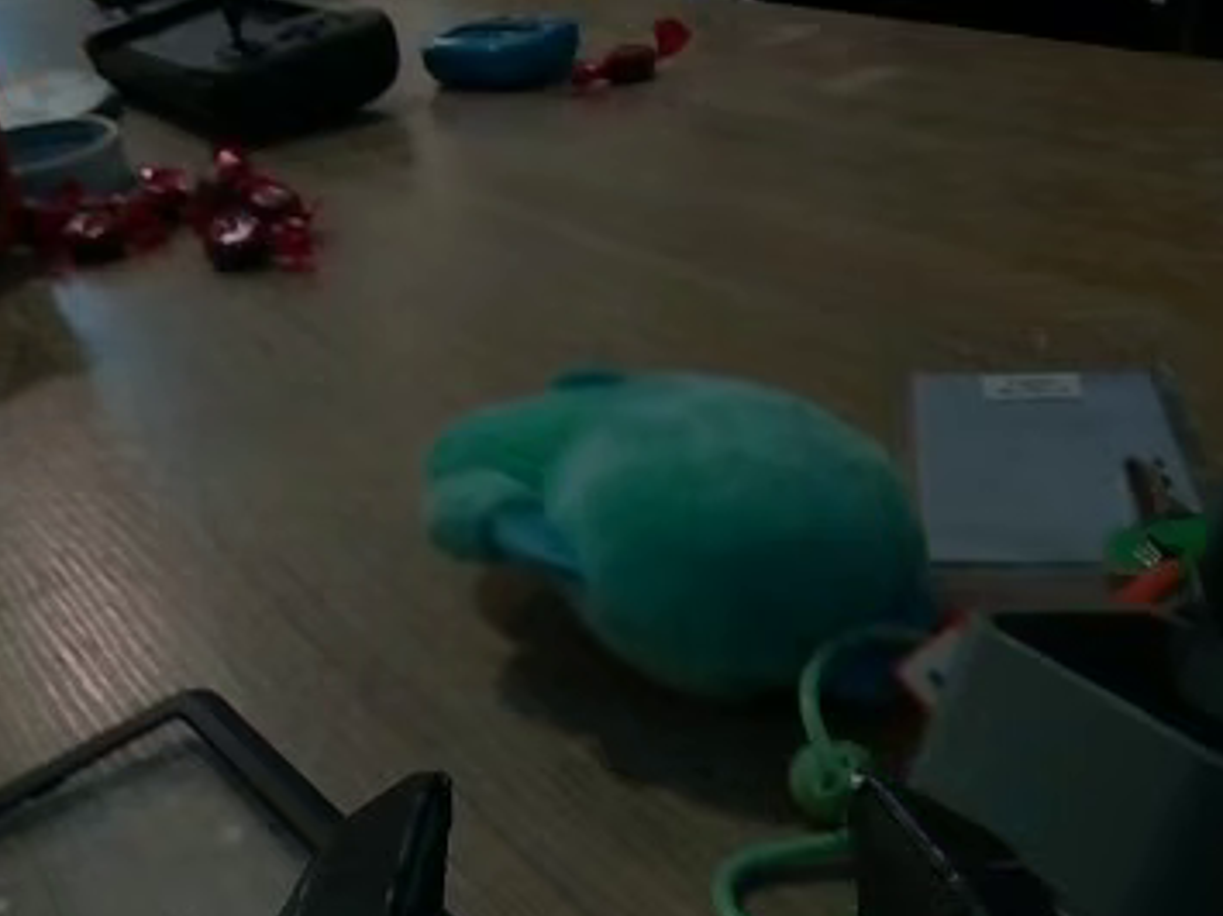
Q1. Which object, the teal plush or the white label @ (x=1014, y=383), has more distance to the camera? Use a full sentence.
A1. Of the teal plush and the white label @ (x=1014, y=383), the more remote from the camera is the white label.

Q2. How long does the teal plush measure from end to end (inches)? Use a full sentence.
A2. The object referred to as the teal plush is roughly 3.4 inches long.

